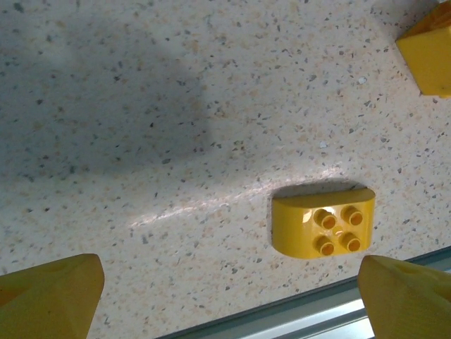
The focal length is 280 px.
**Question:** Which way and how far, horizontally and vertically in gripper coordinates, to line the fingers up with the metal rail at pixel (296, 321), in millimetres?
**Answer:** The gripper should go 46mm to the right and 103mm down.

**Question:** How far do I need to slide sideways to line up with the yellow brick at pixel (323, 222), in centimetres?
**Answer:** I'd say 5.0cm to the right.

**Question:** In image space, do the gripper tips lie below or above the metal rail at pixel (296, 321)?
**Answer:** The gripper tips appear above the metal rail at pixel (296, 321) in the picture.

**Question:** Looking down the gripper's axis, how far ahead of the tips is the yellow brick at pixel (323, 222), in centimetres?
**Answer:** Approx. 5.1cm.

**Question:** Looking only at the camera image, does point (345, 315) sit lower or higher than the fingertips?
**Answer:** Point (345, 315) is lower in the camera image.

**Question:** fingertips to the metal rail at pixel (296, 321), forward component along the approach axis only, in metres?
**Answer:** About 0.051m along the axis.

